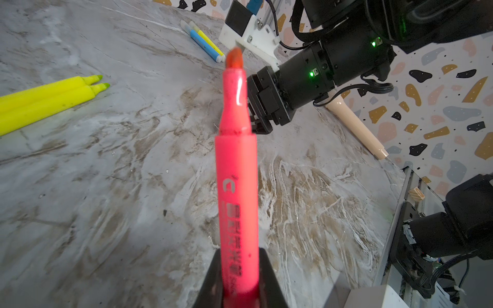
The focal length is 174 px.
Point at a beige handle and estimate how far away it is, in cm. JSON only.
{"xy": [355, 125], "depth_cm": 48.8}
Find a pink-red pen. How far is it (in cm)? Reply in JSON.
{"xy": [236, 174], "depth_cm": 5.8}
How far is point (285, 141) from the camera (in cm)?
34.6
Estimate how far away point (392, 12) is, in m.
0.151
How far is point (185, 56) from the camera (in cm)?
36.1
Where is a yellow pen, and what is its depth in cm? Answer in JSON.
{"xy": [208, 40], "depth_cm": 41.3}
